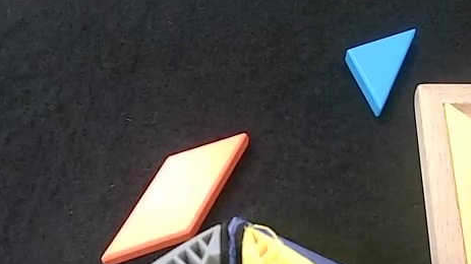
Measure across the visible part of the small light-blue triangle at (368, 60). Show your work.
Physical span ≈ 2.5 cm
Edges: (346, 51), (398, 74)
Apparent span = √((398 - 346)² + (74 - 51)²) = 57 px
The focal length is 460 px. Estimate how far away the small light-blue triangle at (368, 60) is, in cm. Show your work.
Depth = focal length × physical span / apparent span = 460 × 2.5 / 57 = 20.2 cm
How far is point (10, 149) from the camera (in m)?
0.212
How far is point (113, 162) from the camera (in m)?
0.202
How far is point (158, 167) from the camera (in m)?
0.199
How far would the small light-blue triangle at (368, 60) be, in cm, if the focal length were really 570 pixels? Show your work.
Depth = focal length × physical span / apparent span = 570 × 2.5 / 57 = 25.0 cm
